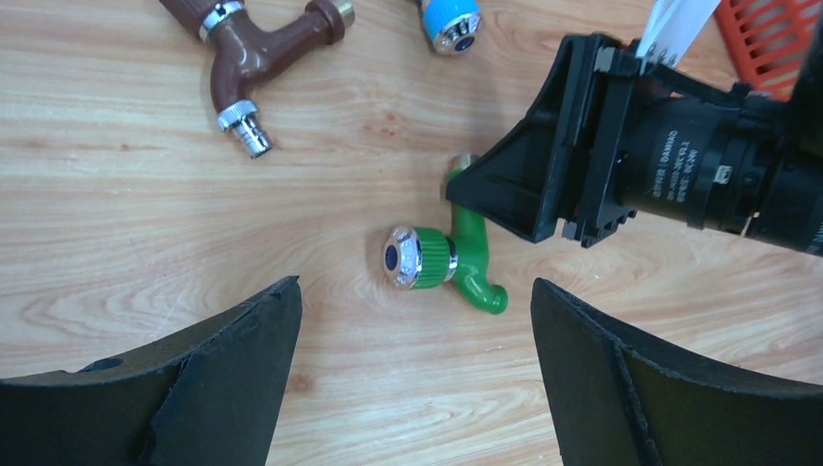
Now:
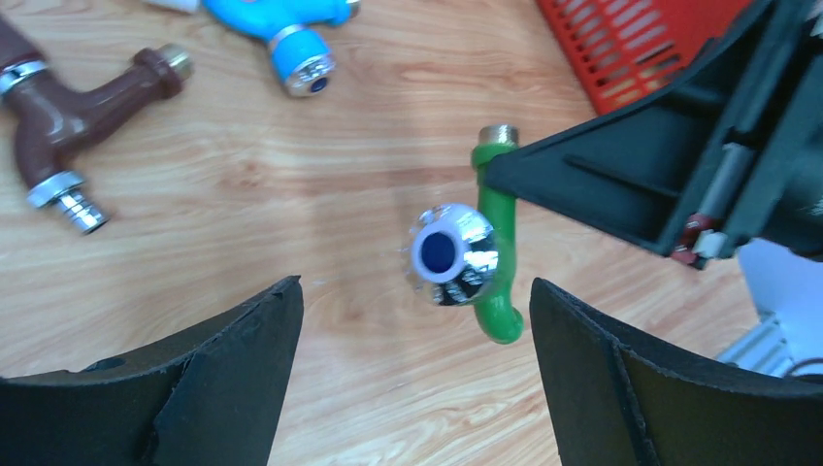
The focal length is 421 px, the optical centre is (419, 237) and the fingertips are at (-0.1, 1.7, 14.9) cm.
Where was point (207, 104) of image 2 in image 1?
[361, 54]
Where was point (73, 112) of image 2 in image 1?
[257, 49]
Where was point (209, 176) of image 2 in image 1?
[354, 120]
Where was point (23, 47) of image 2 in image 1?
out of view
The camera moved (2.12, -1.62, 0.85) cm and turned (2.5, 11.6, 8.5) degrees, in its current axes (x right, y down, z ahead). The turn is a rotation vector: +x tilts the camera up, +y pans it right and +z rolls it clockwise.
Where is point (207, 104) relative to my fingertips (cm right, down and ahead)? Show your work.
Same point in image 1: (361, 54)
Lens distortion: small
Without the rotation = (361, 54) rotated by (-2.5, -11.6, -8.5) degrees = (246, 83)
Disparity in x = 246 - 207 = 39 px
Pixels from centre = 246 - 419 = -173 px
Depth = (focal length * move right - pixels from centre * move ahead) / disparity = (421 * 2.12 - (-173) * 0.85) / 39 = (892.52 - (-147.05)) / 39 = 1039.57 / 39 = 26.7 cm
Right of the camera ≈ -13.6 cm
Down from the camera ≈ -8.5 cm
Offset = (right, down, depth) - fingertips = (-13.6, -8.5, 26.7) - (-0.1, 1.7, 14.9) = (-13.5, -10.2, 11.8) cm
Would the fingertips close on that exact spot? no
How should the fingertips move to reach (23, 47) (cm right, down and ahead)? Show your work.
Same point in image 1: out of view, so can't triangulate
Depth by eye ≈ 19.3 cm
Right of the camera ≈ -18.3 cm
Down from the camera ≈ -8.8 cm
Offset = (right, down, depth) - fingertips = (-18.3, -8.8, 19.3) - (-0.1, 1.7, 14.9) = (-18.2, -10.5, 4.4) cm
Would the fingertips close on that exact spot? no
